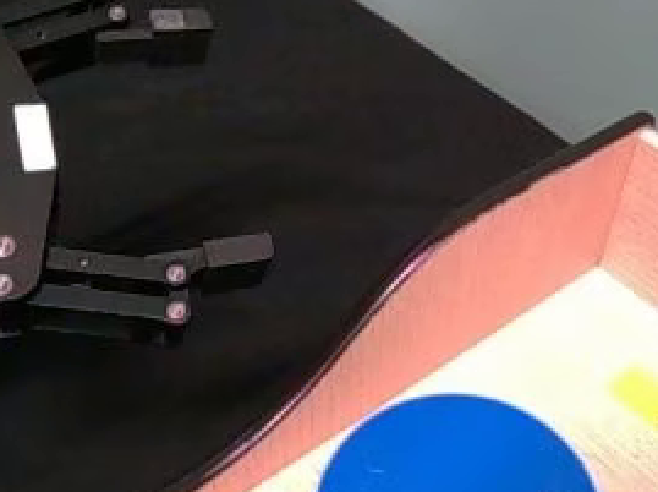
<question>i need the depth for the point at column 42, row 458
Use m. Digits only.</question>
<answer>0.343</answer>
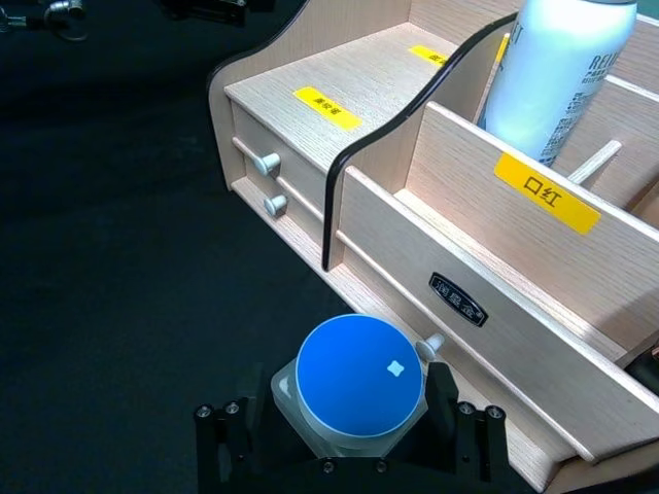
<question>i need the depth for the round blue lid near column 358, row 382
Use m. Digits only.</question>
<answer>0.166</answer>
